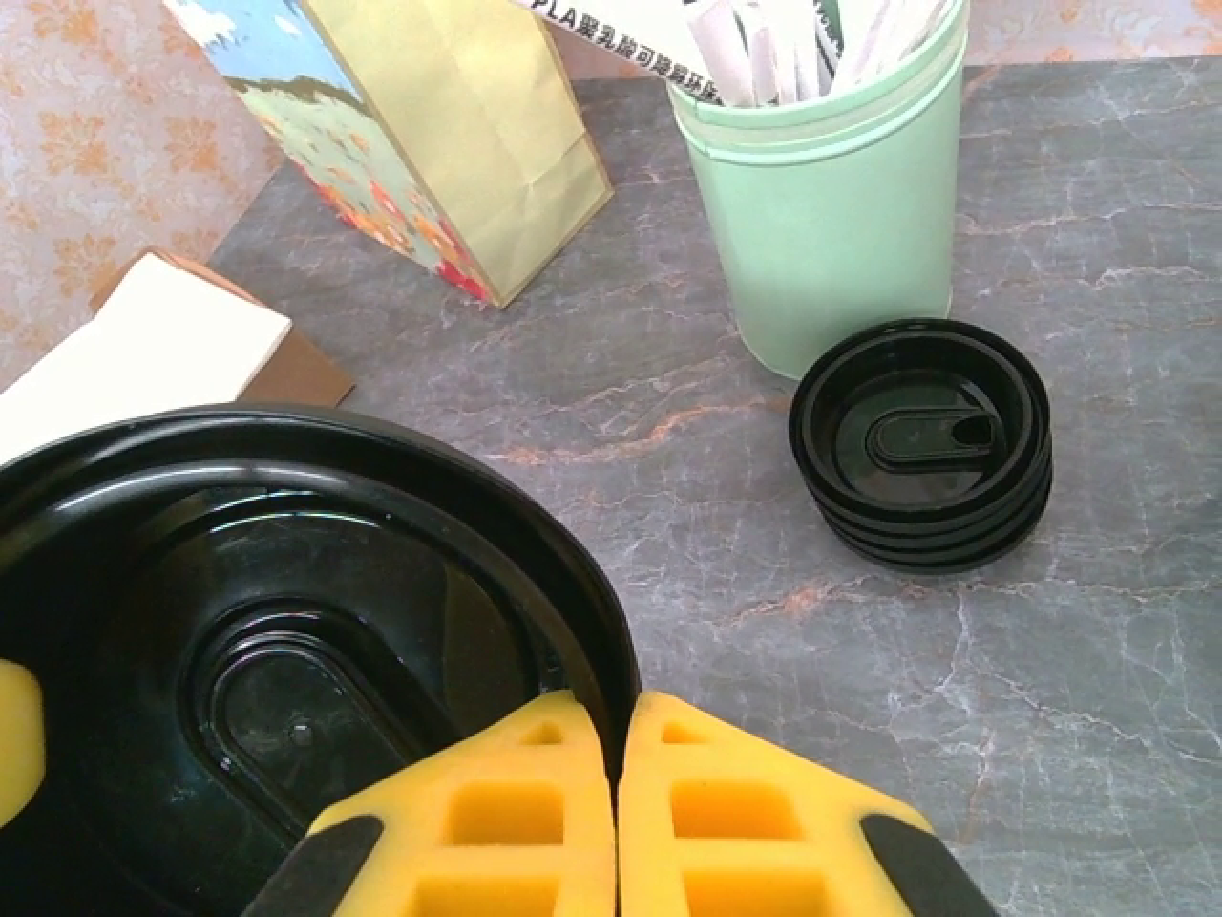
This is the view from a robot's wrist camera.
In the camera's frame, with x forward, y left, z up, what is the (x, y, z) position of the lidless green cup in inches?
(10.3, -2.9, 3.6)
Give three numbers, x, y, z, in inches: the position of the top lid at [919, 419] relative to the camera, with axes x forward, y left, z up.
(11.4, -4.6, 0.5)
